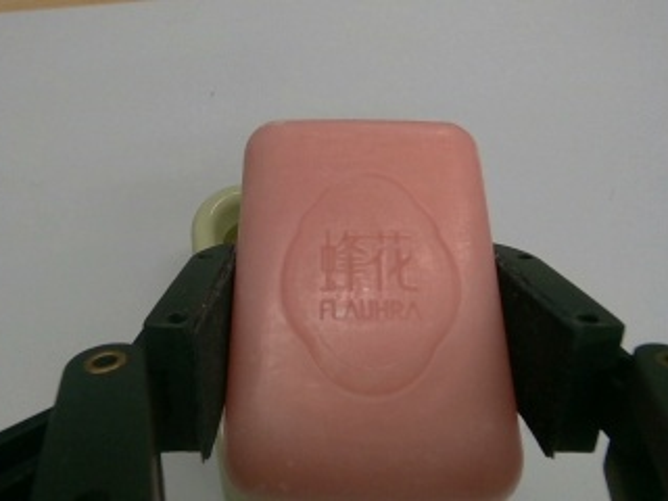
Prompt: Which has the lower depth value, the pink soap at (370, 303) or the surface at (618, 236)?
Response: The pink soap at (370, 303).

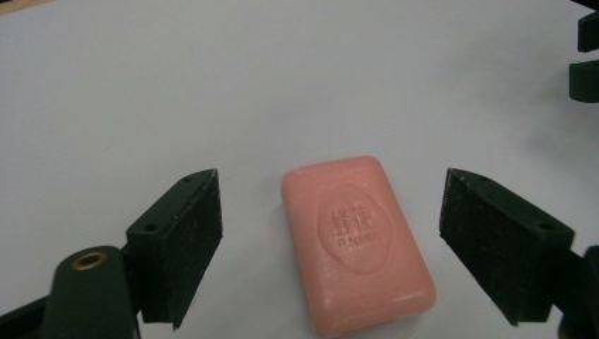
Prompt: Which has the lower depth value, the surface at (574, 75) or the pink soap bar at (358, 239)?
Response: The pink soap bar at (358, 239).

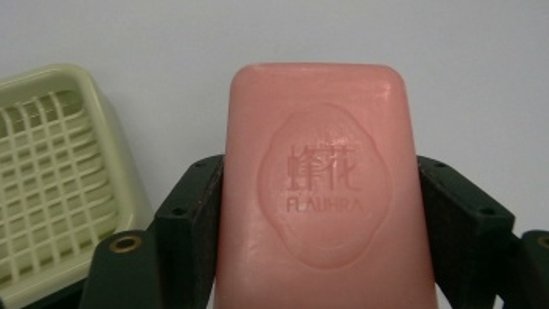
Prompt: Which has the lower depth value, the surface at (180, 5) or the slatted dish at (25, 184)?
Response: The slatted dish at (25, 184).

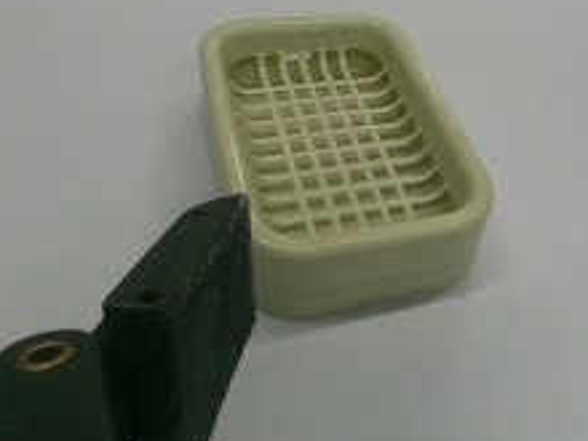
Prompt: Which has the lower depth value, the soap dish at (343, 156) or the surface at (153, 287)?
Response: The surface at (153, 287).

